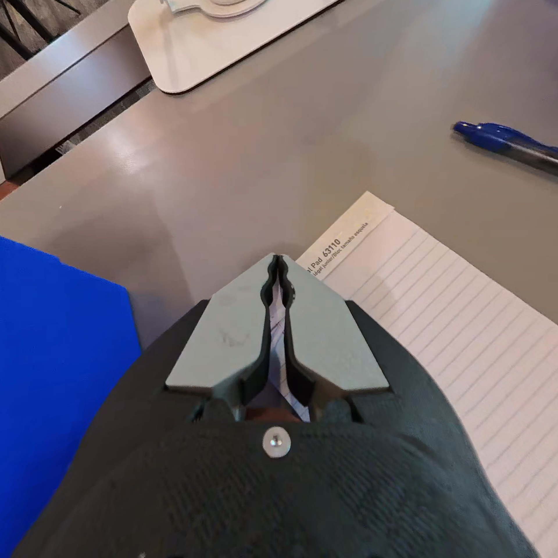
Relative to the camera, the spot at (354, 81) sits at a depth of 0.181m.
From the lens, the spot at (541, 65) is about 0.154m away.
Seen from the camera, the spot at (126, 143) lies at a depth of 0.214m.
The depth of the spot at (506, 485) is 0.108m.
The segment joining the spot at (502, 411) and the spot at (347, 325) has a length of 0.102m.
The distance separating the spot at (126, 143) and the spot at (354, 81) is roughly 0.203m.
The image puts the spot at (502, 411) at a depth of 0.115m.
The real-world distance between the spot at (541, 65) and the spot at (506, 485) is approximately 0.249m.
